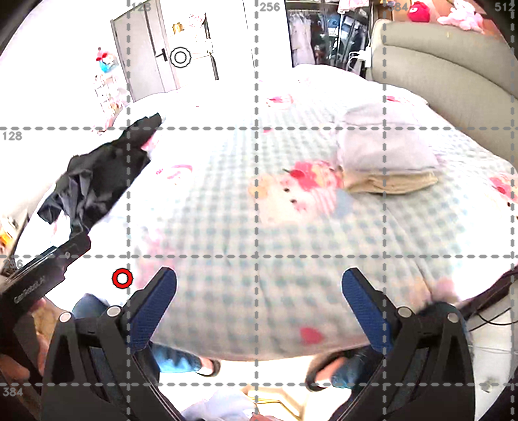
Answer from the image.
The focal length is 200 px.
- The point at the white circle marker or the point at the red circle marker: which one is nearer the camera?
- The point at the red circle marker
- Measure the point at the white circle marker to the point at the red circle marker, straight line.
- ~96.0 inches
